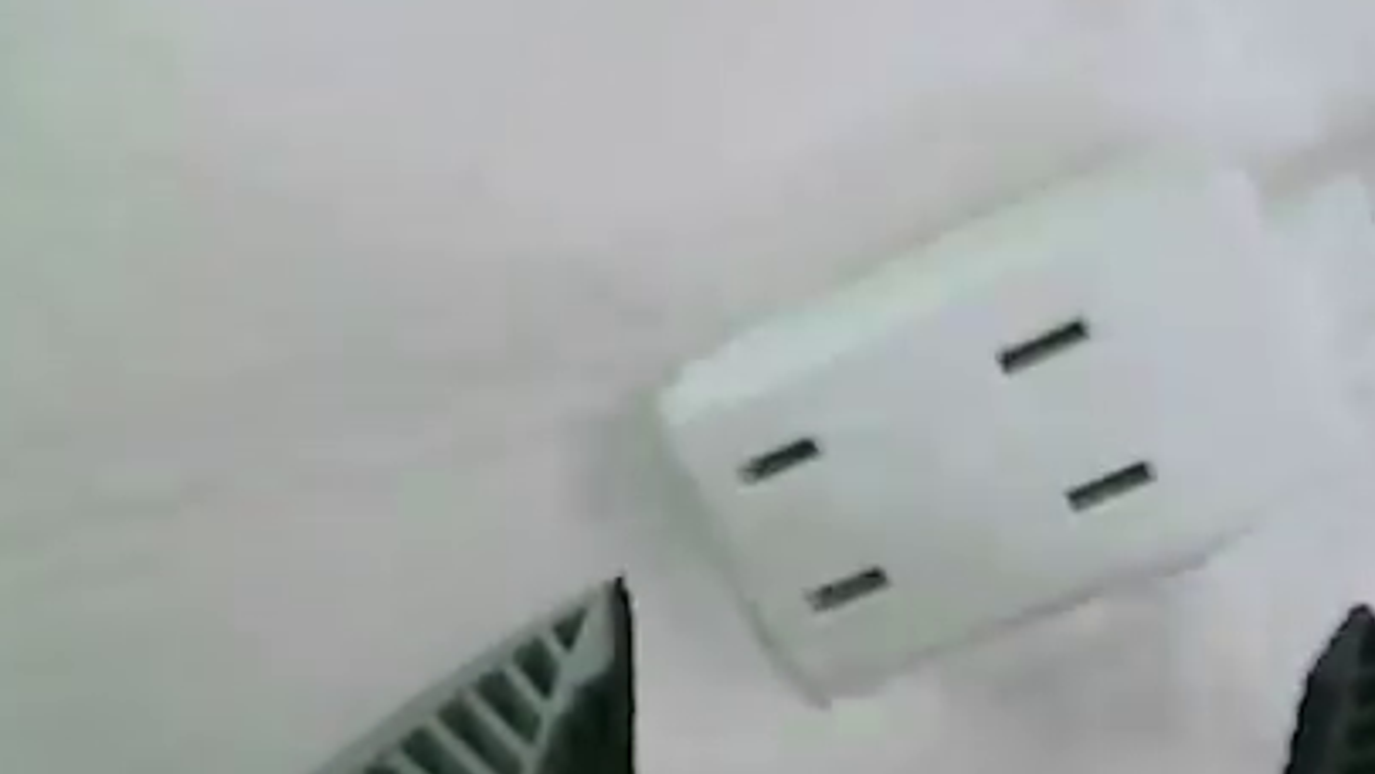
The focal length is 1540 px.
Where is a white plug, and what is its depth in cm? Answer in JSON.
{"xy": [1030, 419], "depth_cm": 12.3}
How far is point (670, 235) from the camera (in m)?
0.14
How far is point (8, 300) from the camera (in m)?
0.15
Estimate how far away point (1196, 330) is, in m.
0.12
